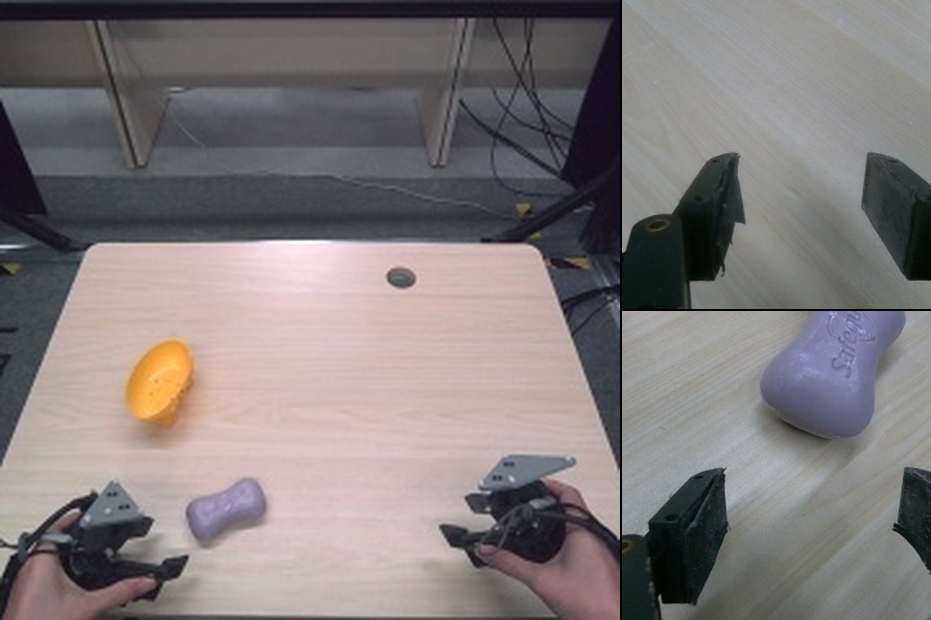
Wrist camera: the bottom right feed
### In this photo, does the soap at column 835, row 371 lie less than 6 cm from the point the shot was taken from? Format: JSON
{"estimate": false}

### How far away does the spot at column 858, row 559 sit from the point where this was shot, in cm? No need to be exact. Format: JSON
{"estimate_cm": 11}

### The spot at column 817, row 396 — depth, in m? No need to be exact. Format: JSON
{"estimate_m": 0.11}

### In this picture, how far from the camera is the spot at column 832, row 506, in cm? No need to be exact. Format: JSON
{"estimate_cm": 12}

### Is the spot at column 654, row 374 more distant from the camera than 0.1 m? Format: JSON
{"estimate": true}

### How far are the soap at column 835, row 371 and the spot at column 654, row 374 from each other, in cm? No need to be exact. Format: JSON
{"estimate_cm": 9}

